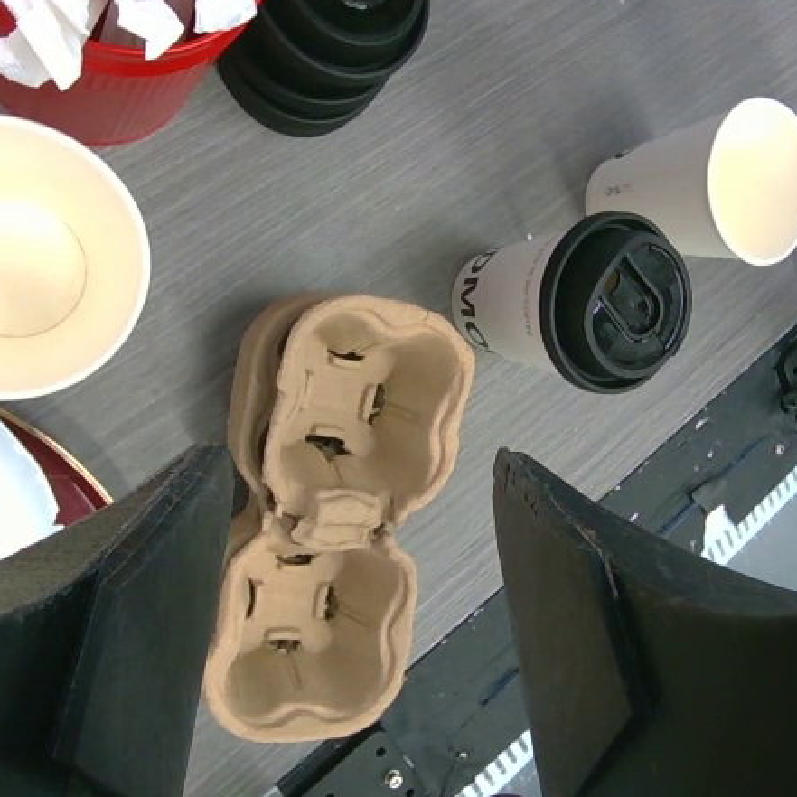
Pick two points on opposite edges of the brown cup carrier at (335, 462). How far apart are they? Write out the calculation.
Real size ≈ 21.2 cm
Endpoints: (278, 741), (370, 294)
Apparent size = √((370 - 278)² + (741 - 294)²) = 456 px
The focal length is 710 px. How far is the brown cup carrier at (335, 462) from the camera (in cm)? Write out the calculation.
Depth = focal length × real size / apparent size = 710 × 21.2 / 456 = 33.0 cm
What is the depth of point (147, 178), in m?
0.354
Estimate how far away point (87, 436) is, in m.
0.355
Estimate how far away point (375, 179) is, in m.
0.407
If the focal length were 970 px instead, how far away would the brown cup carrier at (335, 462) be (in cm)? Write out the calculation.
Depth = focal length × real size / apparent size = 970 × 21.2 / 456 = 45.1 cm
